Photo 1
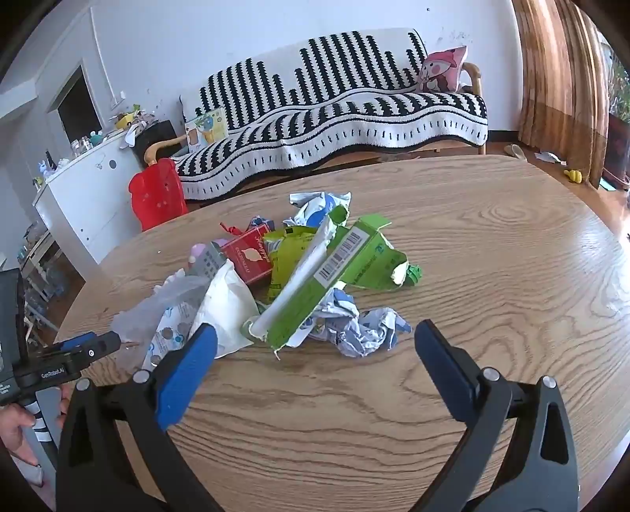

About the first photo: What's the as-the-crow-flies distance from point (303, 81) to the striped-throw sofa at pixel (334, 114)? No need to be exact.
56 centimetres
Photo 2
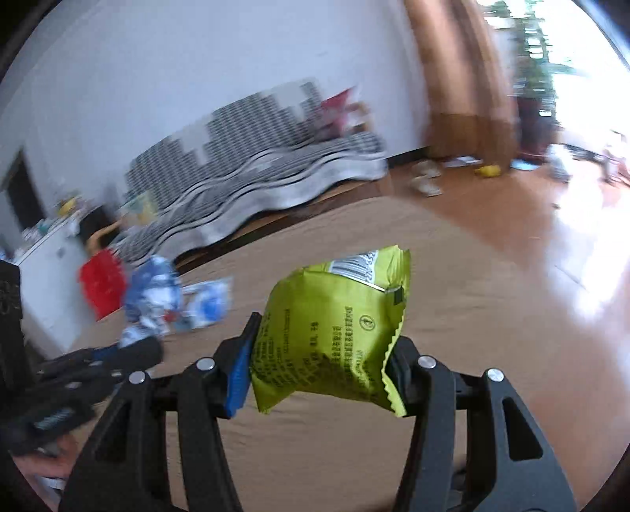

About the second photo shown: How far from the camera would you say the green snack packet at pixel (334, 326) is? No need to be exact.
8 centimetres
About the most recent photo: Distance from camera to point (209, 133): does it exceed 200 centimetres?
no
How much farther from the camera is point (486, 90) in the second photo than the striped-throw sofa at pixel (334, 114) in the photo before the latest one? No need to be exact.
23 centimetres
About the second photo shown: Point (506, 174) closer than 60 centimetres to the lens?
no
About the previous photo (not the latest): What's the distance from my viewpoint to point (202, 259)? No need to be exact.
23 centimetres
